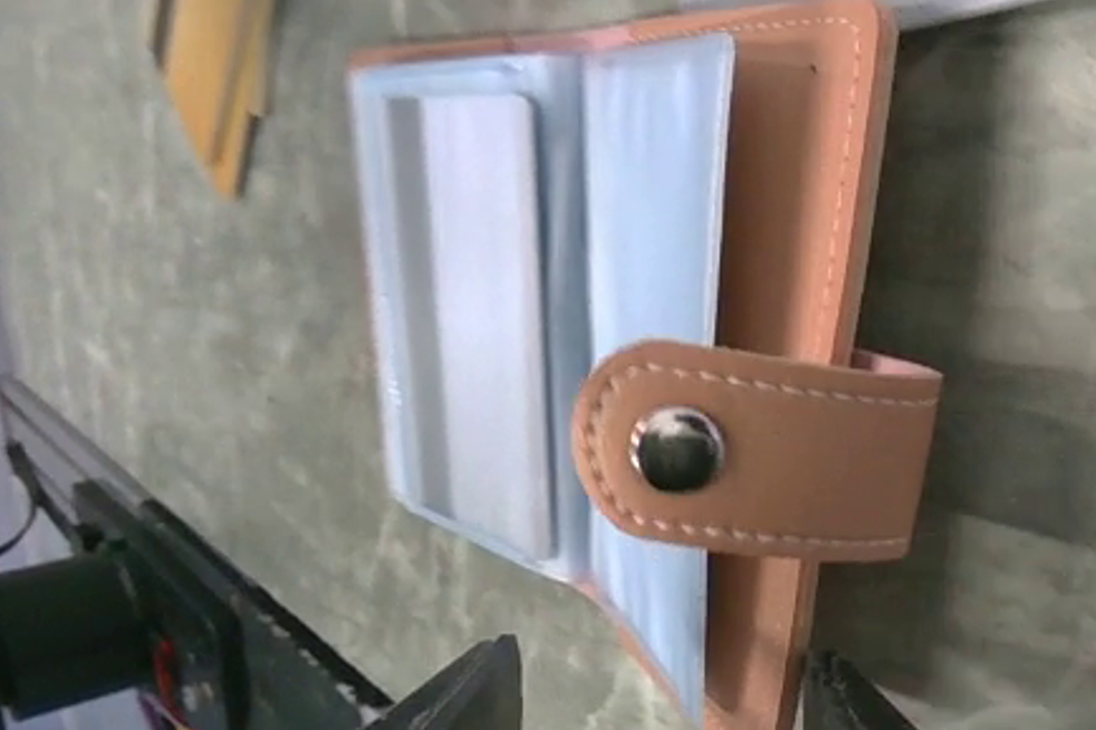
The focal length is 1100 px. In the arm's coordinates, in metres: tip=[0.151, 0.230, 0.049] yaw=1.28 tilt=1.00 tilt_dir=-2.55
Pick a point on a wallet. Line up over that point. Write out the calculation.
Wallet: at (645, 428)
Going straight down, the gripper lands at: (709, 650)
Offset right in the picture ≈ 0.013 m, after correcting for the viewing angle (in raw pixels, the point is left of the landing spot)
Offset up in the picture ≈ 0.036 m
Picture right, in the arm's axes = (cos(yaw), sin(yaw)) = (cos(1.28), sin(1.28)) = (0.287, 0.958)
Picture up, in the arm's axes = (-sin(yaw), cos(yaw)) = (-0.958, 0.287)
Move = offset right × picture right + offset up × picture up = 0.013 × (0.287, 0.958) + 0.036 × (-0.958, 0.287) = (-0.031, 0.023) m
Target = tip + move = (0.151, 0.230) + (-0.031, 0.023) = (0.120, 0.253) m
Distance to move = √((-0.031)² + 0.023²) = 0.039 m
Already lined up (within 0.02 m)? 0.039 ≥ 0.02, so no
